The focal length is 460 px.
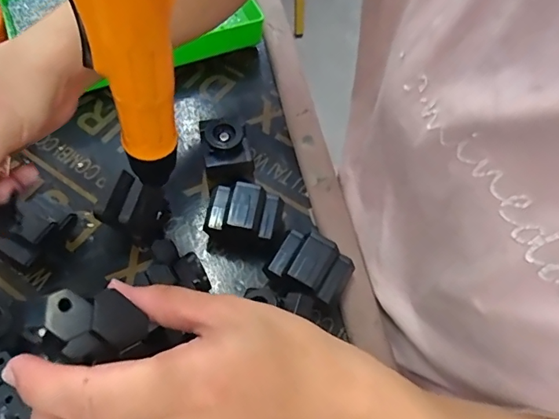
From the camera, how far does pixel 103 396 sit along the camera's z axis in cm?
14.7

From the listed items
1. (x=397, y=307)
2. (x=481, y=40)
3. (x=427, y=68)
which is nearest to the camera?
(x=481, y=40)

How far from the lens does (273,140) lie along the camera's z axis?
1.442ft

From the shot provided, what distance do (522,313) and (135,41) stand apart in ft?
0.698

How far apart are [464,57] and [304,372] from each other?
170 millimetres

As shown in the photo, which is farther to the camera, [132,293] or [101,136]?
[101,136]

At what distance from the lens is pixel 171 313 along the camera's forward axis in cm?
19.7

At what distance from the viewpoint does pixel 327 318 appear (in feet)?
1.194

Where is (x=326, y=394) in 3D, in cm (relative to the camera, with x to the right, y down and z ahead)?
(1.9, 7.5, 19.0)

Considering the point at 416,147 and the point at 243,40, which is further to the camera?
the point at 243,40

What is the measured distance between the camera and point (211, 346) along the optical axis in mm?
168

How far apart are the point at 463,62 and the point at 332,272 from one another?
0.565 feet

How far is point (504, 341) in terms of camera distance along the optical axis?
0.242 meters

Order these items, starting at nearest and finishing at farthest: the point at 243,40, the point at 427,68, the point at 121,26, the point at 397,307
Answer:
1. the point at 121,26
2. the point at 427,68
3. the point at 397,307
4. the point at 243,40

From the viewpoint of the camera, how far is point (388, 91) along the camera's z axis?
289 mm

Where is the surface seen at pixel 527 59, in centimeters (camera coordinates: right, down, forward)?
(10.6, -6.4, 20.9)

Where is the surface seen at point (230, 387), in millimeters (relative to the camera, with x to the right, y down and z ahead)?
(-17, 63, 162)

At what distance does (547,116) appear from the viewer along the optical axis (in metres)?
0.200

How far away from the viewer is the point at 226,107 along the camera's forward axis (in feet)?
1.512

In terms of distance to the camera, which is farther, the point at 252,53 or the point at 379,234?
the point at 252,53

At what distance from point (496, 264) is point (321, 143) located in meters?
0.223

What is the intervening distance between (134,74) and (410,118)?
15.5 centimetres

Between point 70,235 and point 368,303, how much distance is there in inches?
9.76
